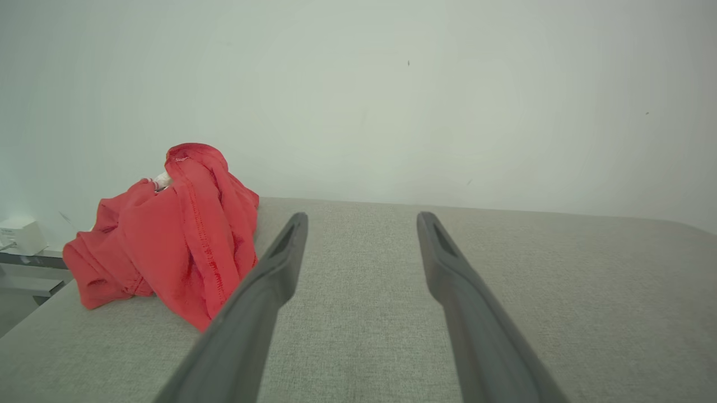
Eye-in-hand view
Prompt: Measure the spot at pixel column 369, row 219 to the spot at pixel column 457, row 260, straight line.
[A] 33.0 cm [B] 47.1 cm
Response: [A]

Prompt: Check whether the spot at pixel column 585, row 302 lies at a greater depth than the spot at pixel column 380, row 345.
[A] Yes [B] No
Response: [A]

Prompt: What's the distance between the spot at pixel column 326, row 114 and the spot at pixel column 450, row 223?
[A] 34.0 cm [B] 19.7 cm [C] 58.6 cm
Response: [A]

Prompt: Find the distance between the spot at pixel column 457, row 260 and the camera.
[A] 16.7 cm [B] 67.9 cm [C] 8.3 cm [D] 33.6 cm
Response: [C]

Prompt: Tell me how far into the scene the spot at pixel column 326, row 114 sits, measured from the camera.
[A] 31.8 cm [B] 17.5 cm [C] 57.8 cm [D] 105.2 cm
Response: [C]

